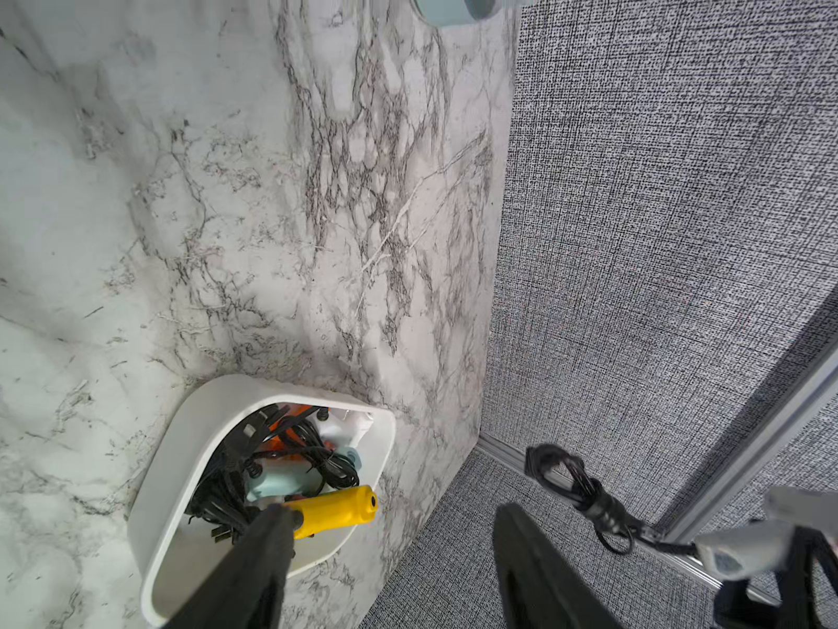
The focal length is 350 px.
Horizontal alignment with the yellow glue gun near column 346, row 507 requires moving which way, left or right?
left
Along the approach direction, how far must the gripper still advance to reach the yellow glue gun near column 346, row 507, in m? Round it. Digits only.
0.13
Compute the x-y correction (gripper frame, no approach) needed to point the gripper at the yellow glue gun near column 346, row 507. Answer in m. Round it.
0.03 left, then 0.17 down
